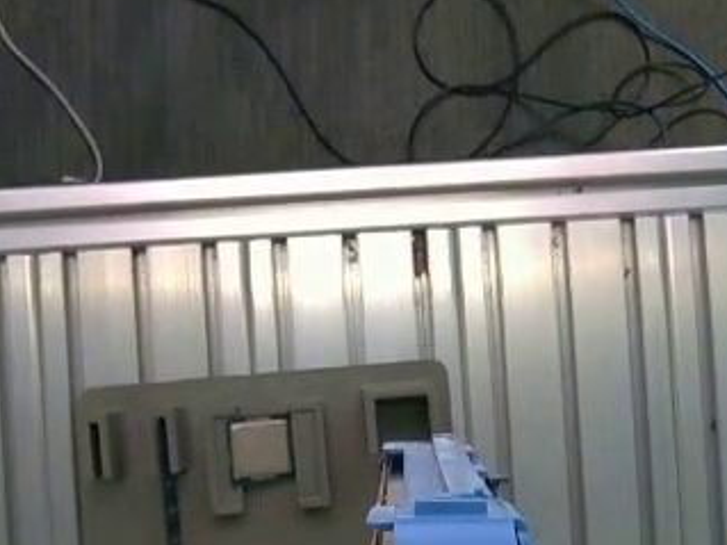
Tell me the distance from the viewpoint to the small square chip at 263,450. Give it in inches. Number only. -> 19.3
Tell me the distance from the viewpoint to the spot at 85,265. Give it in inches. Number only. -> 20.6
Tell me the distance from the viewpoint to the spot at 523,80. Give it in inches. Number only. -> 54.9
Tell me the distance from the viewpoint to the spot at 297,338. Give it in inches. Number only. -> 20.4
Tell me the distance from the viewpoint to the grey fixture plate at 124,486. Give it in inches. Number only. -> 19.6
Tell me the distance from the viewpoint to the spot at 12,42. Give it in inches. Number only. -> 55.8
